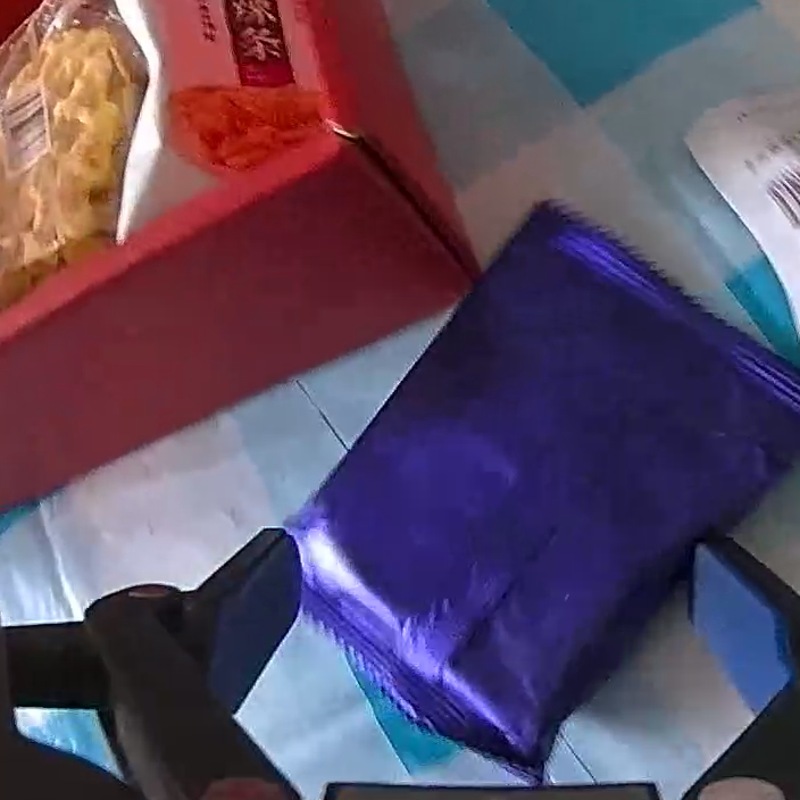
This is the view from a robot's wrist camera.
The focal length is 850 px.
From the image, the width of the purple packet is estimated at 5.9 cm.
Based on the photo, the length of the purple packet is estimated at 8.7 cm.
